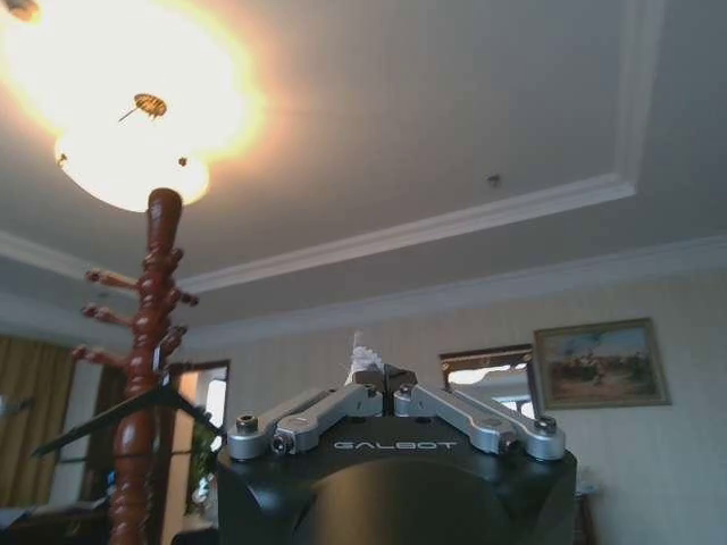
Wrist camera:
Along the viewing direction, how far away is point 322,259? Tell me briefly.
Its depth is about 3.43 metres.
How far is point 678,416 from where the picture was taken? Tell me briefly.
Depth: 2.94 metres.
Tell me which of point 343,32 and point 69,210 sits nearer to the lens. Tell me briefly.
The nearer one is point 343,32.
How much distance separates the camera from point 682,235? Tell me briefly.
3.13 metres, roughly.
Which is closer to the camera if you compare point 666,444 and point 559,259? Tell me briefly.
I'd say point 666,444.
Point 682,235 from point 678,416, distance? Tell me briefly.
Looks like 1.25 metres.
